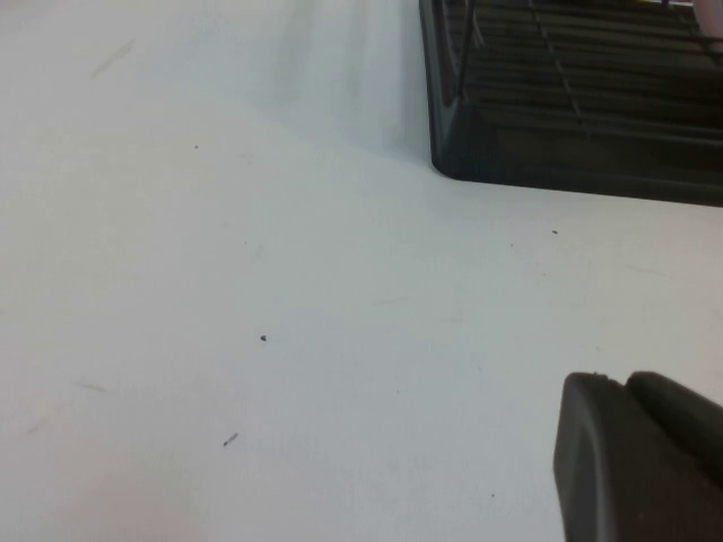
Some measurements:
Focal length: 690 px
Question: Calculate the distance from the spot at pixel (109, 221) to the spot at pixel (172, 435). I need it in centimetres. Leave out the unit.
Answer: 13.3

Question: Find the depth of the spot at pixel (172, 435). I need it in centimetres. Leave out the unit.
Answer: 25.4

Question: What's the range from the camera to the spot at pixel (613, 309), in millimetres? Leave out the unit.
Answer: 311

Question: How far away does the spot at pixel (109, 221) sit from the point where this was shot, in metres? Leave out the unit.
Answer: 0.340

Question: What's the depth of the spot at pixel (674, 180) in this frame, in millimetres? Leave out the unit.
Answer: 369

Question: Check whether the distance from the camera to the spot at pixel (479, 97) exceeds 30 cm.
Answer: yes

